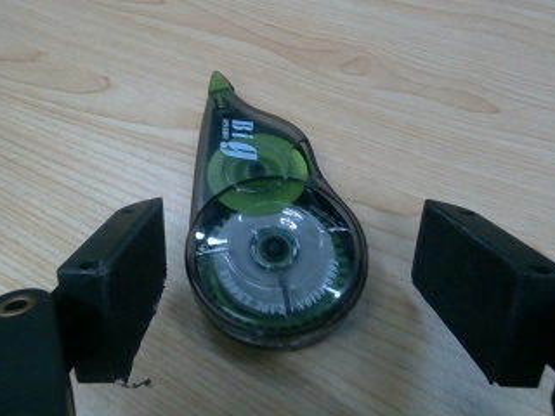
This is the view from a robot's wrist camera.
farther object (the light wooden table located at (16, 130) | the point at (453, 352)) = light wooden table located at (16, 130)
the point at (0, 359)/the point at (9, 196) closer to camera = point at (0, 359)
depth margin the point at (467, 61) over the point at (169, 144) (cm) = 3.1
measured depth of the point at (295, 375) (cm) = 9.8
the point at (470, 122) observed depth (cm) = 14.9
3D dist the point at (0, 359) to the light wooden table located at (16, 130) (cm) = 12.1
